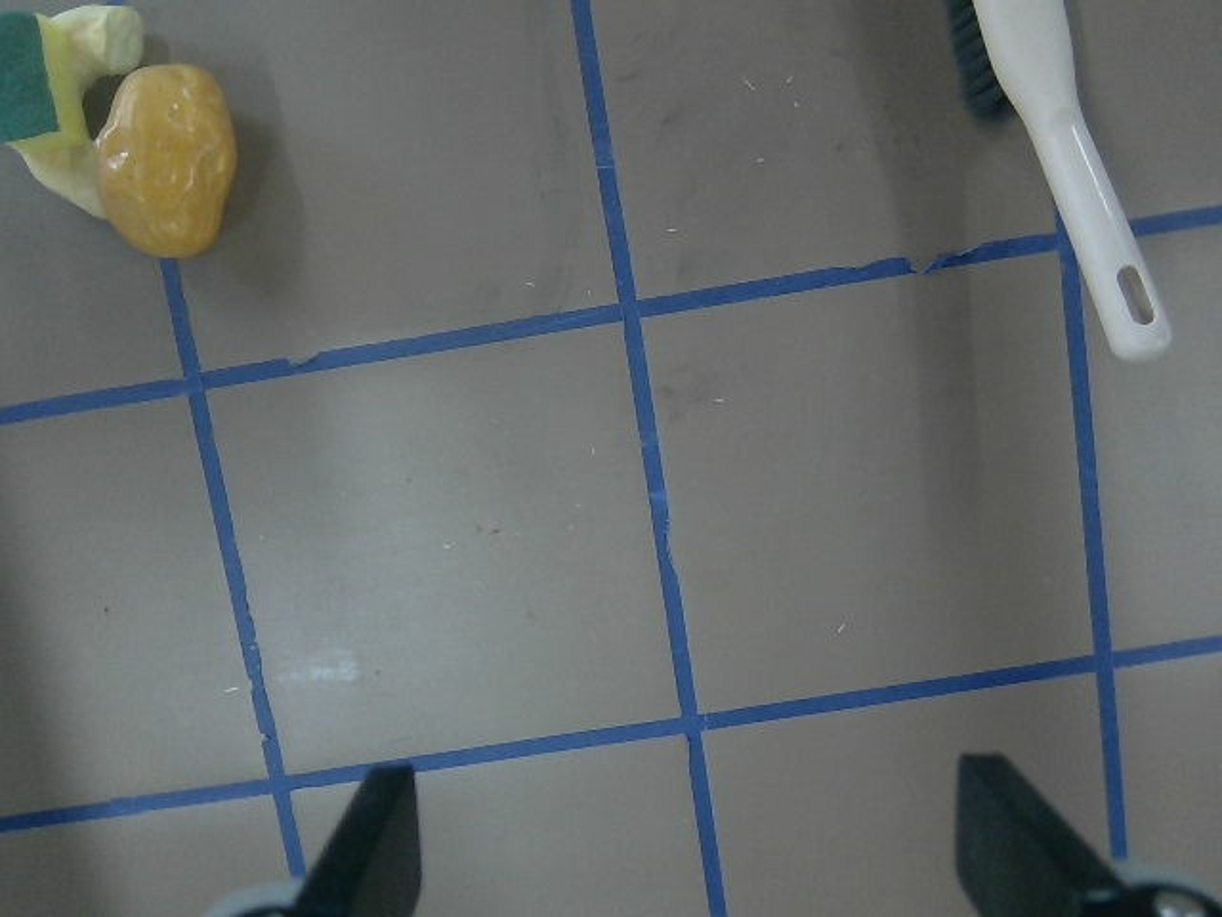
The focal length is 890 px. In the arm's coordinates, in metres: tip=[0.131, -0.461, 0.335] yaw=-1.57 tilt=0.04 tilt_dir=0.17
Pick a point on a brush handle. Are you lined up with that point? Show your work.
Brush handle: pixel (1081, 170)
Going straight down, the gripper lands at: (646, 527)
Gap right in the image ≈ 0.202 m
Gap up in the image ≈ 0.173 m
Image right, in the arm's axes = (cos(yaw), sin(yaw)) = (cos(-1.57), sin(-1.57)) = (0.001, -1.000)
Image up, in the arm's axes = (-sin(yaw), cos(yaw)) = (1.000, 0.001)
Move = gap right × image right + gap up × image up = 0.202 × (0.001, -1.000) + 0.173 × (1.000, 0.001) = (0.173, -0.202) m
New position = tip + move = (0.131, -0.461) + (0.173, -0.202) = (0.304, -0.663) m
Distance to move = √(0.173² + (-0.202)²) = 0.266 m
Lined up (within 0.02 m)? 0.266 ≥ 0.02, so no
